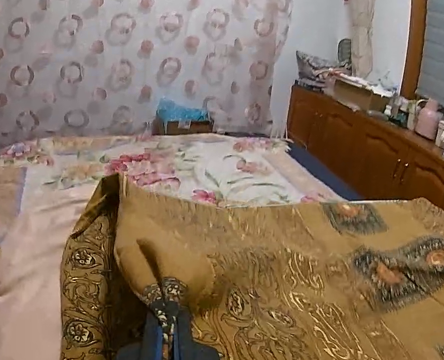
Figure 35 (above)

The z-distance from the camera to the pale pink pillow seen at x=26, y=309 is 17 cm.
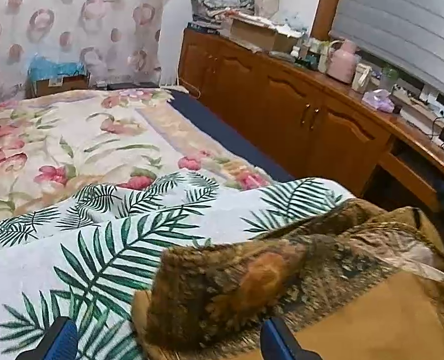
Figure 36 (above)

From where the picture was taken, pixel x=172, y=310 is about 13 cm away.
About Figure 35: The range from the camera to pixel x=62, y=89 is 168 cm.
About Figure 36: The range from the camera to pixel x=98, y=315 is 15 cm.
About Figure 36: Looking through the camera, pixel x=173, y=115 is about 111 cm away.
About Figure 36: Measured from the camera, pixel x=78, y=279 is 17 cm away.
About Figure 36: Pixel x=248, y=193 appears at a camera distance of 30 cm.
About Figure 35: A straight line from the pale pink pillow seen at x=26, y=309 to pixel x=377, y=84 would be 215 cm long.
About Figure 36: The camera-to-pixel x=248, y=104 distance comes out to 167 cm.
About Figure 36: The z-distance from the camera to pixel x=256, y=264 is 15 cm.
